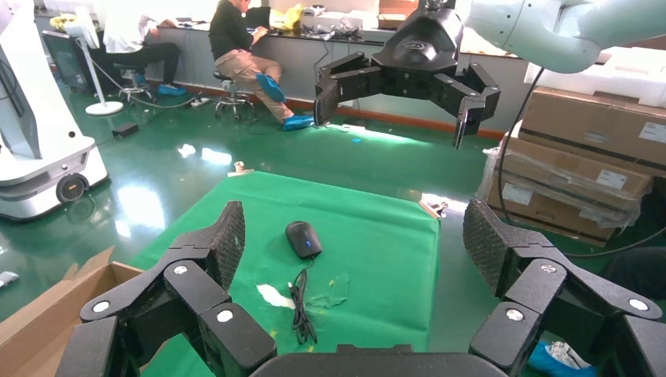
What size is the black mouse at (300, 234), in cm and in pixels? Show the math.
Actual span ≈ 8.8 cm
Opposite edges: (294, 221), (313, 258)
Apparent span = sqrt((313 - 294)^2 + (258 - 221)^2) = 42 px
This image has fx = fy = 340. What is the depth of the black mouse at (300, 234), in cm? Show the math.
Depth = focal length * actual span / apparent span = 340 * 8.8 / 42 = 71.2 cm
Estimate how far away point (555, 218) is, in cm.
177.6
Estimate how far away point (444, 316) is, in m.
1.323
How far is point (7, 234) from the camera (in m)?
1.613
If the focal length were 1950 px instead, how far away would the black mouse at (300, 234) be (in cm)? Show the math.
Depth = focal length * actual span / apparent span = 1950 * 8.8 / 42 = 408.6 cm
